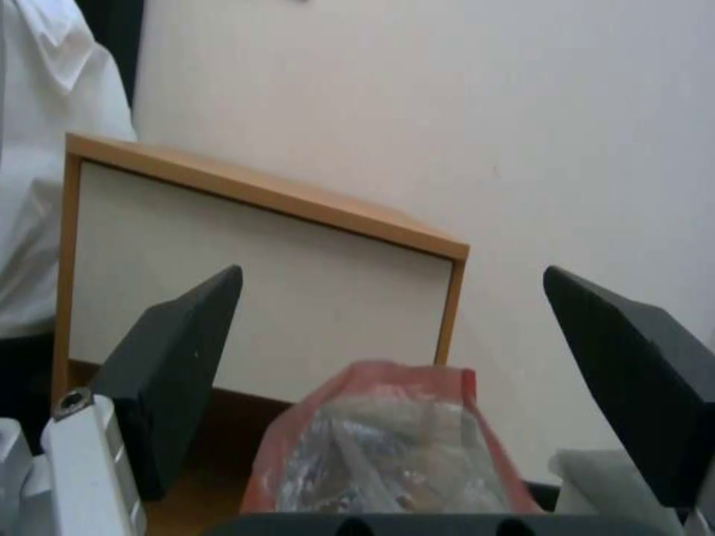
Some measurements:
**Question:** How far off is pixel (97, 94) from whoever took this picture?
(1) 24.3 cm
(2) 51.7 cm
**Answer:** (2) 51.7 cm

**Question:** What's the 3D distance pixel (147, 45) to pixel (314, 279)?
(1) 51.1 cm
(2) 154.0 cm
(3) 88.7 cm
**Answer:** (1) 51.1 cm

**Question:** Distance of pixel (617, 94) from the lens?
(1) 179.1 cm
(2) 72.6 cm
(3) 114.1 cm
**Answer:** (2) 72.6 cm

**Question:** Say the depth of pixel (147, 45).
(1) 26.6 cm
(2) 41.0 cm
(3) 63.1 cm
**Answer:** (3) 63.1 cm

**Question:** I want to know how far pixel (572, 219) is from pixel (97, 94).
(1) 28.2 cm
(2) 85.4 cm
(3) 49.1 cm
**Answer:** (2) 85.4 cm

